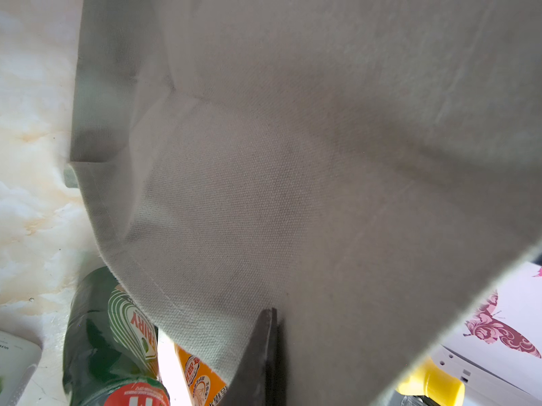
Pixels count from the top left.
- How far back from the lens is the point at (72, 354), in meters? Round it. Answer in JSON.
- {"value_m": 0.15}
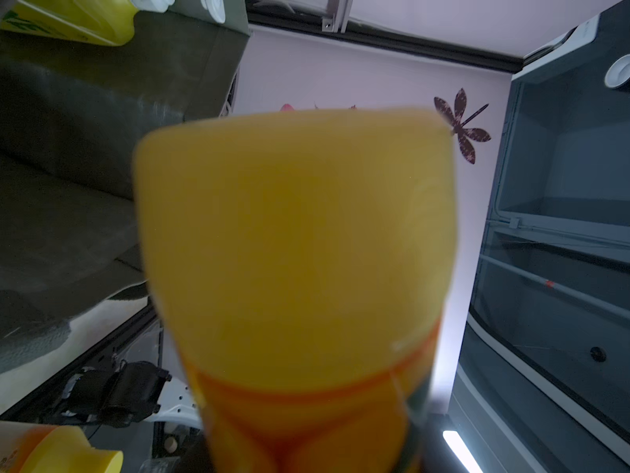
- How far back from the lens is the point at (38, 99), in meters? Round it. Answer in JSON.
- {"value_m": 0.24}
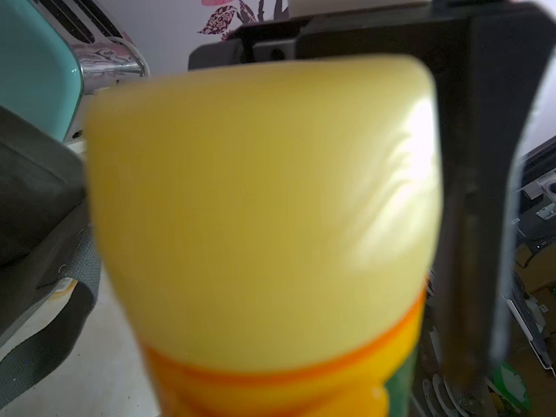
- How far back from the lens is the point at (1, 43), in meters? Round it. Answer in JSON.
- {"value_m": 0.42}
